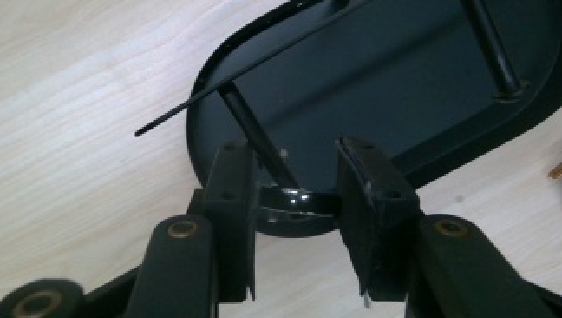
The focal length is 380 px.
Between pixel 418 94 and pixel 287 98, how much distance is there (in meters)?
0.099

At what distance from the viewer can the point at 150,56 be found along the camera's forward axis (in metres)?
0.260

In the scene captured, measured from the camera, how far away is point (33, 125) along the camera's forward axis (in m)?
0.260

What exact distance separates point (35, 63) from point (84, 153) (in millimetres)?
71

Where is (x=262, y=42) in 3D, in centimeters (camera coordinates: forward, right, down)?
(26.5, -1.3, -8.3)

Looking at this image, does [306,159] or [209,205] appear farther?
[306,159]

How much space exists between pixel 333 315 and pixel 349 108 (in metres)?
0.167

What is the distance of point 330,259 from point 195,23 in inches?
8.11

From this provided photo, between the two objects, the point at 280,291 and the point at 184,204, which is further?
the point at 280,291

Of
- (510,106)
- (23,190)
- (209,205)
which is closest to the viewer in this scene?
(209,205)

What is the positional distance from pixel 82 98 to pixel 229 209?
233 mm

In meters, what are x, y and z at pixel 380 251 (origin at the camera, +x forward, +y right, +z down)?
(0.080, 0.020, 0.019)

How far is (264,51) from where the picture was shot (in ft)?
0.876

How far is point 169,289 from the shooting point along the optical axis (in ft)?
0.183

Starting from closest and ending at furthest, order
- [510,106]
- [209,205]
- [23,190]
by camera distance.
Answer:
[209,205]
[23,190]
[510,106]

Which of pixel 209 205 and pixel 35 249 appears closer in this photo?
pixel 209 205

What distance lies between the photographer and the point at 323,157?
287 mm

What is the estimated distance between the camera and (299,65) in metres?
0.271

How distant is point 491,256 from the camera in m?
0.065

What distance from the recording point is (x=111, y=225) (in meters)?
0.279

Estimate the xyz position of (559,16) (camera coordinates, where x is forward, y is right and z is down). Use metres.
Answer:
(0.283, 0.205, -0.105)

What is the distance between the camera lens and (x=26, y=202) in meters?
0.269

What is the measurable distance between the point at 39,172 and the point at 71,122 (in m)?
0.045
